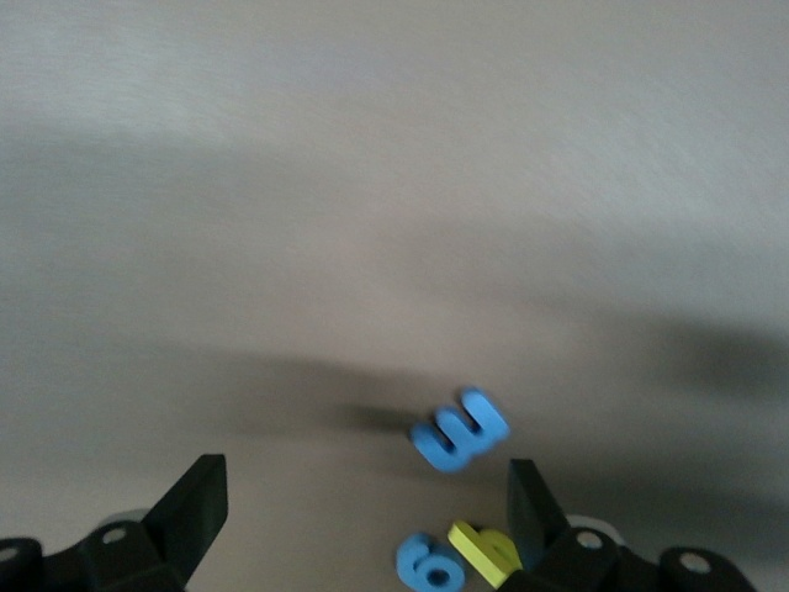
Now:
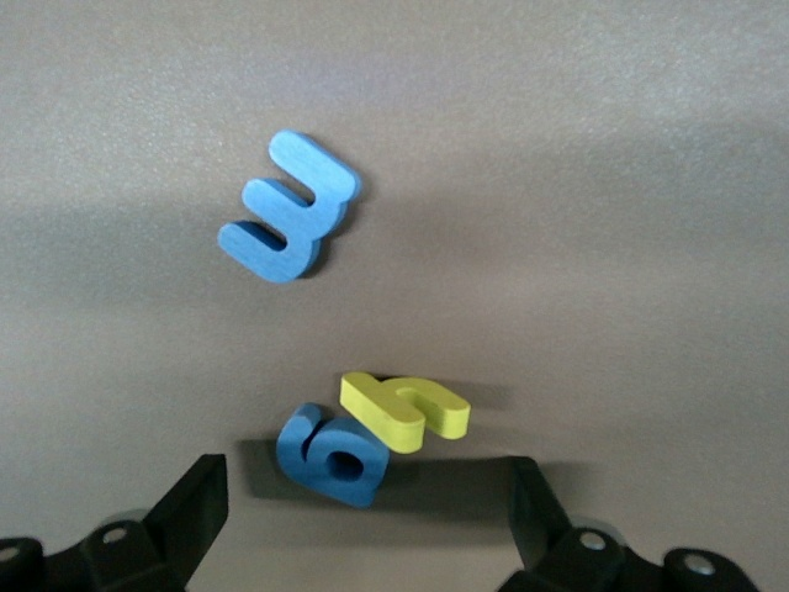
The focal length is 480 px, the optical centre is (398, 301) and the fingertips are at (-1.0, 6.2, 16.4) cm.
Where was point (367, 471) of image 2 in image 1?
[452, 581]
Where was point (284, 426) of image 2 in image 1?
[401, 543]
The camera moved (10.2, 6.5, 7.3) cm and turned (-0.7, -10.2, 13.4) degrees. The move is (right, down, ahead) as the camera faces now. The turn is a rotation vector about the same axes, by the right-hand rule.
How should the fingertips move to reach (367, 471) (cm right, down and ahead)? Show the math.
Same point in image 1: (452, 581)
Lens distortion: small
Corrected for the turn = (452, 581) rotated by (0.7, 10.2, -13.4) degrees = (607, 556)
Parallax in x = 607 - 367 = 240 px
Pixels from centre = 607 - 398 = 209 px
Depth = (focal length × move right - pixels from centre × move ahead) / parallax = (480 × 10.2 - 209 × 7.3) / 240 = (4896 - 1525.7) / 240 = 3370.3 / 240 = 14.0 cm
Right of the camera = (x - centre x) × depth / focal length = (367 - 398) × 14.0 / 480 = -0.9 cm
Down from the camera = (y - centre y) × depth / focal length = (471 - 301) × 14.0 / 480 = 5.0 cm
Offset = (right, down, depth) - fingertips = (-0.9, 5.0, 14.0) - (-1.0, 6.2, 16.4) = (0.1, -1.2, -2.4) cm
If I closed now, would that point be between the fingertips? maybe
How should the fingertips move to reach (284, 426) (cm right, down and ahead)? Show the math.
Same point in image 1: (401, 543)
Lens distortion: small
Corrected for the turn = (401, 543) rotated by (0.7, 10.2, -13.4) degrees = (544, 525)
Parallax in x = 544 - 284 = 260 px
Pixels from centre = 544 - 398 = 146 px
Depth = (focal length × move right - pixels from centre × move ahead) / parallax = (480 × 10.2 - 146 × 7.3) / 260 = (4896 - 1065.8) / 260 = 3830.2 / 260 = 14.7 cm
Right of the camera = (x - centre x) × depth / focal length = (284 - 398) × 14.7 / 480 = -3.5 cm
Down from the camera = (y - centre y) × depth / focal length = (426 - 301) × 14.7 / 480 = 3.8 cm
Offset = (right, down, depth) - fingertips = (-3.5, 3.8, 14.7) - (-1.0, 6.2, 16.4) = (-2.5, -2.4, -1.7) cm
If I closed now, would that point be between the fingertips? no
